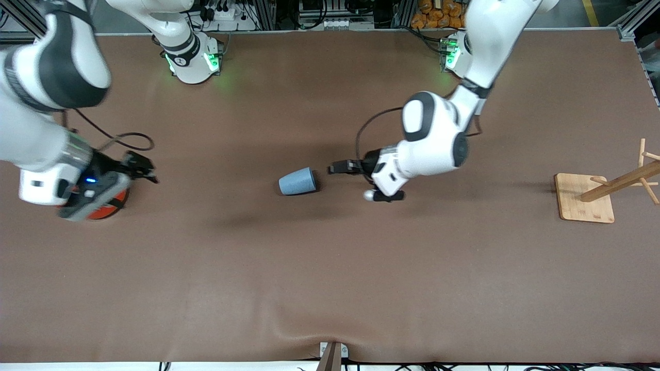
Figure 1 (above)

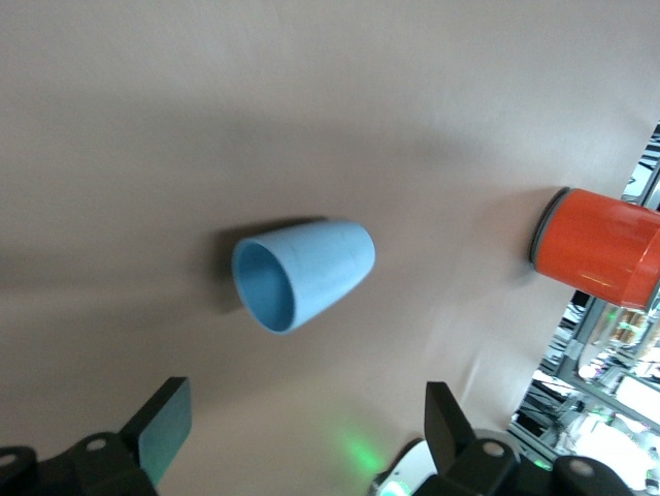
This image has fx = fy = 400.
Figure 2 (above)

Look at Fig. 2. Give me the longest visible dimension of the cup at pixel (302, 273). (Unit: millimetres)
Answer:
My estimate is 118 millimetres.
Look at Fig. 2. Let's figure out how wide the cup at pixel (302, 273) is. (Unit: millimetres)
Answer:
Probably around 69 millimetres.
